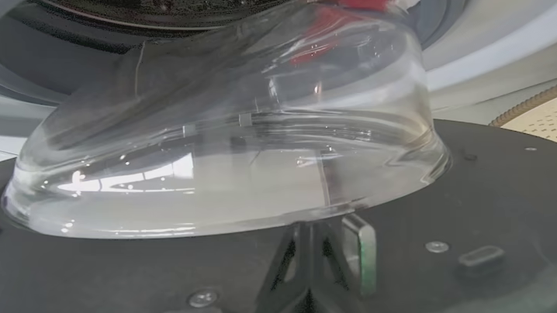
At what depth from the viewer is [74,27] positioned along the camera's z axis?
316 millimetres

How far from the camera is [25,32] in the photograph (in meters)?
0.285

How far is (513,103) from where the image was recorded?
422mm

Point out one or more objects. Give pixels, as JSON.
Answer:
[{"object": "clear bowl", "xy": [233, 137]}]

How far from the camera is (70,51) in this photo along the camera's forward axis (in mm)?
318

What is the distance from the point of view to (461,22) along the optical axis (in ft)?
0.826

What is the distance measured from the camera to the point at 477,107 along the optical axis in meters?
0.446

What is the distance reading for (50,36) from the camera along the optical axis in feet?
0.999

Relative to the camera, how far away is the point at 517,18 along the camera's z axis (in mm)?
242
